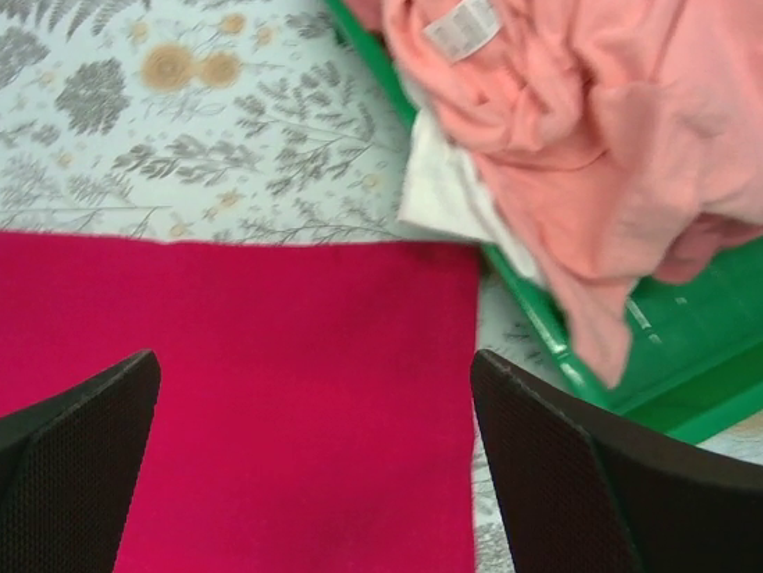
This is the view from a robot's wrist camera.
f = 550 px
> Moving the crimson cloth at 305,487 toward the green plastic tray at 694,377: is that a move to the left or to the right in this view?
right
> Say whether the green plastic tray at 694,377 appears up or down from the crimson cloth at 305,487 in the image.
up
